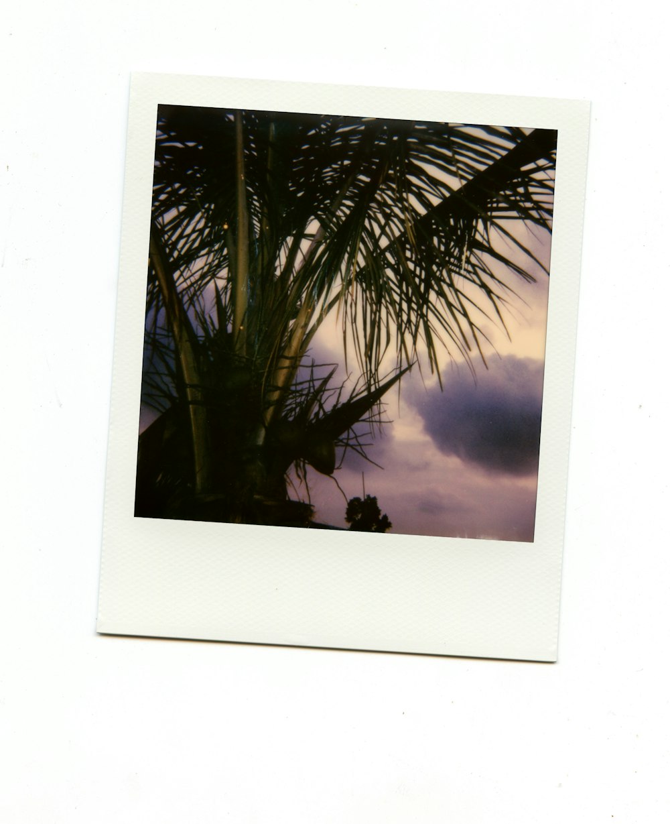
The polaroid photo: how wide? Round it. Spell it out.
nine centimetres

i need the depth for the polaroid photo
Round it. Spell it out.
nineteen centimetres

